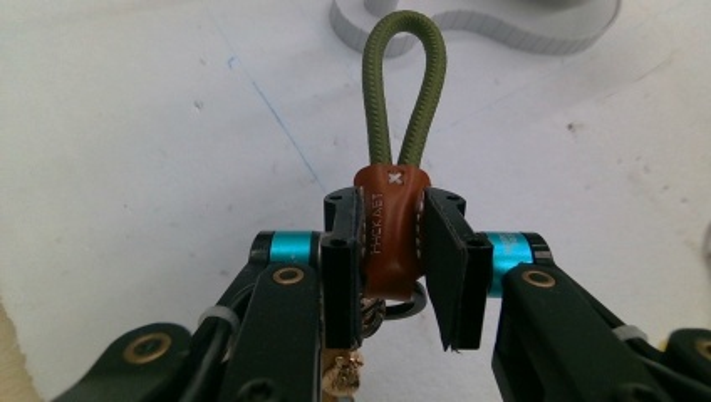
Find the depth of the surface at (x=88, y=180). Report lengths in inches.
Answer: Roughly 6.5 inches from the viewpoint.
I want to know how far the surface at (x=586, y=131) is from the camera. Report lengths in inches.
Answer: It's roughly 9.5 inches from the lens.
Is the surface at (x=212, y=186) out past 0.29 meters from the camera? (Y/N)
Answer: N.
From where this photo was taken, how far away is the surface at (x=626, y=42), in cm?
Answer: Roughly 28.9 centimeters.
